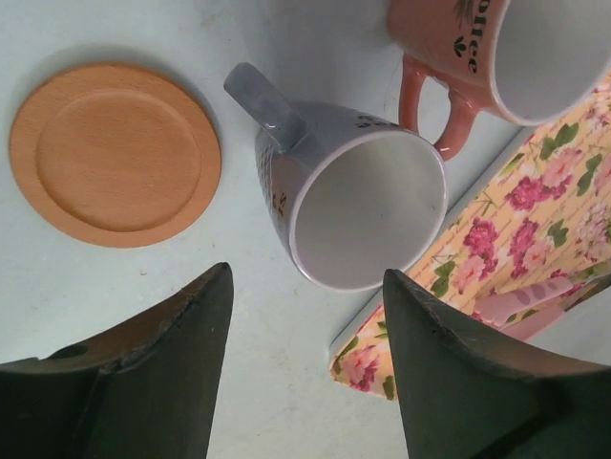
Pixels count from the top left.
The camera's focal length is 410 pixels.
Suppose the large pink-orange mug near column 519, row 54 gets nudged to the right in the picture; would it end up more centred? Format: JSON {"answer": "no"}
If the camera swivels sideways, in which direction, right or left, does the large pink-orange mug near column 519, row 54 get centred before it is lost? Format: JSON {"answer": "right"}
